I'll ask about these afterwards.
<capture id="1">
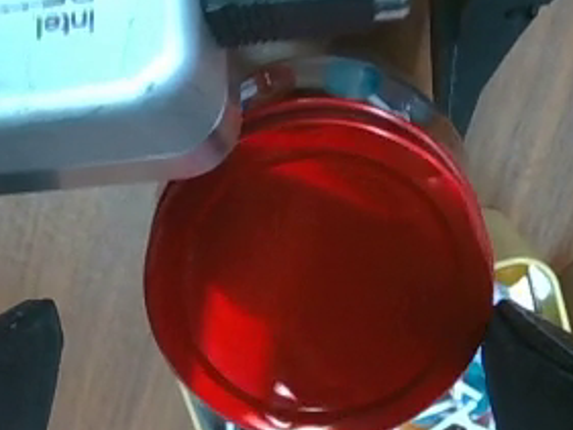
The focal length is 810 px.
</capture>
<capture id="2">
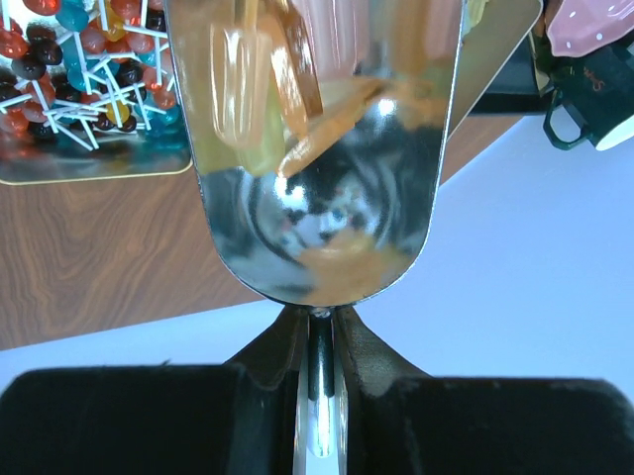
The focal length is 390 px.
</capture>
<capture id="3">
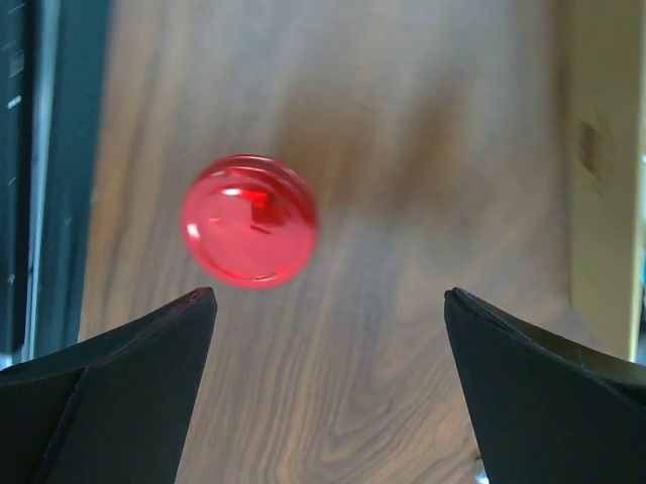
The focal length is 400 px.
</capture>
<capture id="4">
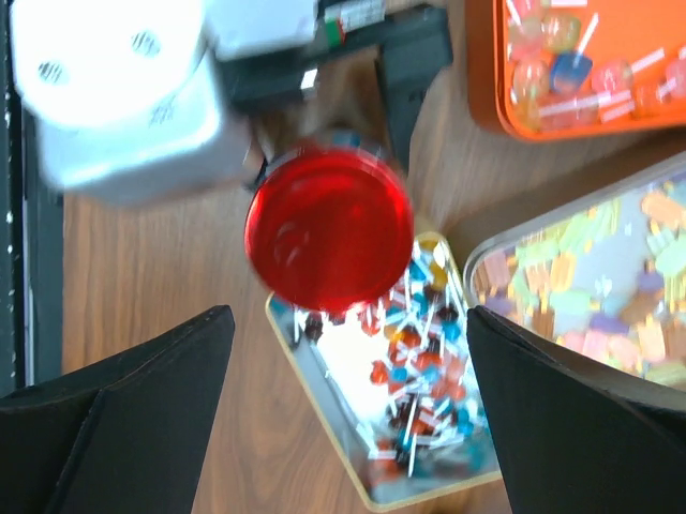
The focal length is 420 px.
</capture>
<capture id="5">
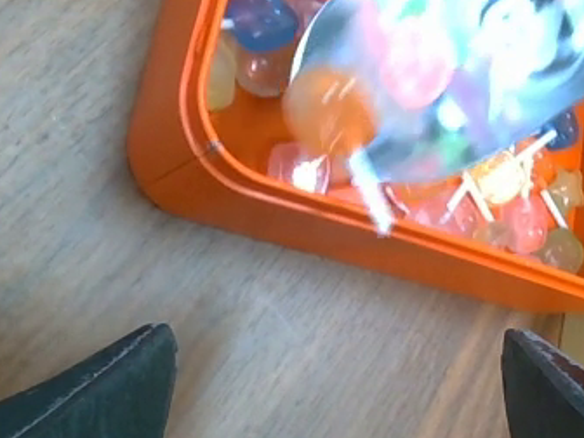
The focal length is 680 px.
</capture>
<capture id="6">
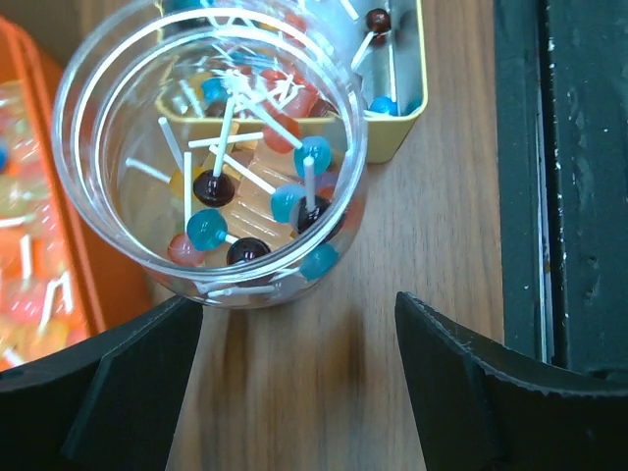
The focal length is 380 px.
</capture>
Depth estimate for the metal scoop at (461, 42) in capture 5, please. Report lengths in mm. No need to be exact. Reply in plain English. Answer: 186 mm.
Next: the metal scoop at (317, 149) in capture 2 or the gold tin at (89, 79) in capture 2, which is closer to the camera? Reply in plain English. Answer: Should be the metal scoop.
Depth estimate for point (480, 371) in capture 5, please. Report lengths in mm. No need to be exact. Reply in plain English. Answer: Around 251 mm.
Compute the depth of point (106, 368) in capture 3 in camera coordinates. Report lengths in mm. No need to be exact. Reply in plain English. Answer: Maybe 78 mm.
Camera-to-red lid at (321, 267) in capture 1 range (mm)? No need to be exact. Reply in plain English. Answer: 143 mm.
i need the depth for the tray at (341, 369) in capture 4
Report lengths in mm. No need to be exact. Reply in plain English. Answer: 324 mm from the camera.
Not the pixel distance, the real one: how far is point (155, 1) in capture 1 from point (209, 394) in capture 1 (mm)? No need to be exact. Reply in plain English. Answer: Approximately 96 mm.
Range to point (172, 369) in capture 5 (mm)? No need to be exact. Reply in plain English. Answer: It's about 152 mm away.
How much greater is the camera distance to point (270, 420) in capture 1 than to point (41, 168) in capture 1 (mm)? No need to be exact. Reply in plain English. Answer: It's 65 mm deeper.
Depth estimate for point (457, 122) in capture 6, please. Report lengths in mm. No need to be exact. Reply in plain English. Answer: 217 mm, roughly.
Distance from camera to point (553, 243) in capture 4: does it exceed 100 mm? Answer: yes
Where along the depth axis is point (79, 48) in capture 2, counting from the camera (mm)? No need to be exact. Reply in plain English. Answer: Its depth is about 209 mm.
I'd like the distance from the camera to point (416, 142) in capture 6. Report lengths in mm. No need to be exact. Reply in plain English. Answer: 214 mm from the camera.
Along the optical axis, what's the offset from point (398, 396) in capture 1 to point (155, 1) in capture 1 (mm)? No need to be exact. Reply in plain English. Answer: My estimate is -79 mm.
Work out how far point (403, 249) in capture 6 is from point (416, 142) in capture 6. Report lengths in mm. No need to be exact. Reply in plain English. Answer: 61 mm
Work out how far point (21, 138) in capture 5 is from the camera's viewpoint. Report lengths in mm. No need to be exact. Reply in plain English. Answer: Roughly 191 mm from the viewpoint.
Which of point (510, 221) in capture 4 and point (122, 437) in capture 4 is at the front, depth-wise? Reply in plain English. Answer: The closer one is point (122, 437) in capture 4.
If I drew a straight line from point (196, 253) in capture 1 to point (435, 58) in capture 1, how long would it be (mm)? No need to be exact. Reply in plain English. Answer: Straight line: 85 mm.
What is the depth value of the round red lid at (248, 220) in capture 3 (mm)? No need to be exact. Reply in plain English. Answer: It's about 179 mm away.
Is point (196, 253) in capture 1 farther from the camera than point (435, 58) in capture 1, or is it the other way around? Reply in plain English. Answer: My answer is point (435, 58) in capture 1.
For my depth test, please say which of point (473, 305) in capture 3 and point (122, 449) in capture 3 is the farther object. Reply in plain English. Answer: Point (473, 305) in capture 3 is farther.
